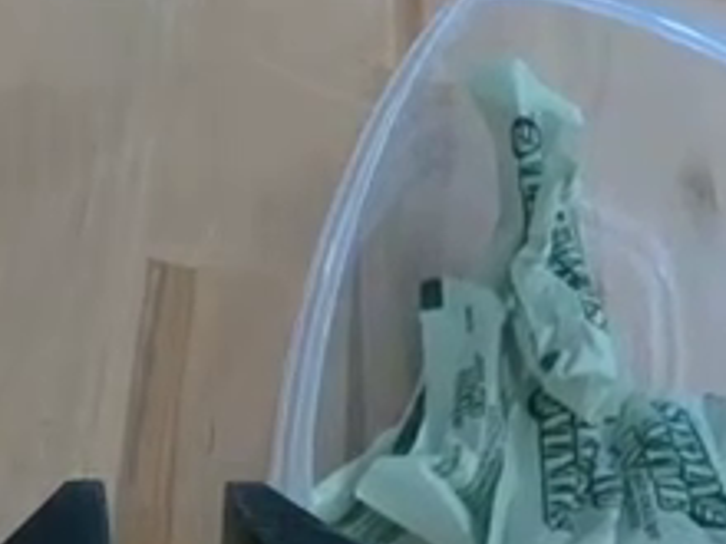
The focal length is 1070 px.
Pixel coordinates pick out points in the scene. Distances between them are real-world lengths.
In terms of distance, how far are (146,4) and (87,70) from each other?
0.084 ft

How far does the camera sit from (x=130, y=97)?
24.2 cm

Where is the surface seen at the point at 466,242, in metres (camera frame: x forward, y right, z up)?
(0.251, 0.021, 0.006)

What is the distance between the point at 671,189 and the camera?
11.05 inches

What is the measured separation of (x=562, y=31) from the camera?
0.30m

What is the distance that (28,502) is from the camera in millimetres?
188

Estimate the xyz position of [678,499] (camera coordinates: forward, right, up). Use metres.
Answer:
(0.205, 0.053, -0.040)

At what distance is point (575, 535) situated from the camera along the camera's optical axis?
0.638 ft

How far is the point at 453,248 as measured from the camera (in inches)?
9.80

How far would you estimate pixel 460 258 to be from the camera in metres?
0.25

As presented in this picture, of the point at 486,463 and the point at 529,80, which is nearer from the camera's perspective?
the point at 486,463

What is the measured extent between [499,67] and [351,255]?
4.9 cm

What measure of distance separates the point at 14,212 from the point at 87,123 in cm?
2.9

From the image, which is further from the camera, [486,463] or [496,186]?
[496,186]

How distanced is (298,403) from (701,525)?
0.240 ft

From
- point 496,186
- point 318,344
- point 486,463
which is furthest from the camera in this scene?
point 496,186

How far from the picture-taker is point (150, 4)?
258 millimetres

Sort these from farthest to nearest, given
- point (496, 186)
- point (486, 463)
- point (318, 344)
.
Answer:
point (496, 186)
point (318, 344)
point (486, 463)

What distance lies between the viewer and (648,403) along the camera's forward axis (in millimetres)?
223

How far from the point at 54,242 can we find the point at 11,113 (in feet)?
0.11

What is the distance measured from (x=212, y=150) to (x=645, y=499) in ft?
0.37

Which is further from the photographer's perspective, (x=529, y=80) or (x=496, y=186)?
(x=496, y=186)

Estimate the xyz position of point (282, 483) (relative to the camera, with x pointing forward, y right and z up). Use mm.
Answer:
(207, -16, -40)
